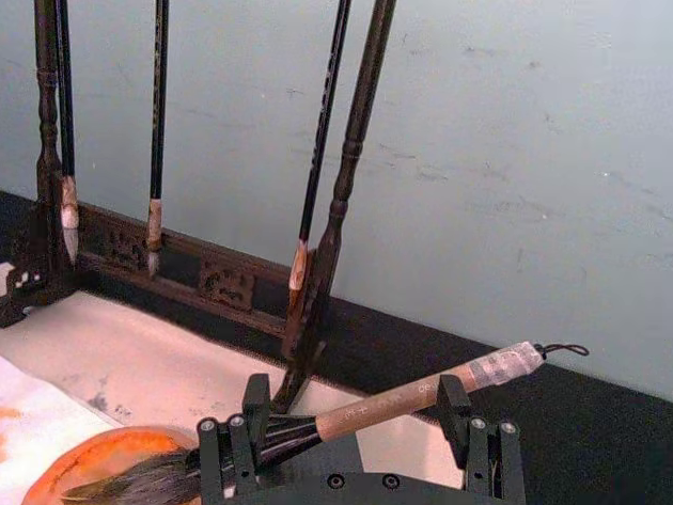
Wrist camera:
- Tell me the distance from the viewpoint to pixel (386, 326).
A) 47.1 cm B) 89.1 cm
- A) 47.1 cm
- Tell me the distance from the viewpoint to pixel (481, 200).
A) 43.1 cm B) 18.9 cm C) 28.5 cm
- A) 43.1 cm
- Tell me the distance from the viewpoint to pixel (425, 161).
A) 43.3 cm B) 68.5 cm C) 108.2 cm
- A) 43.3 cm
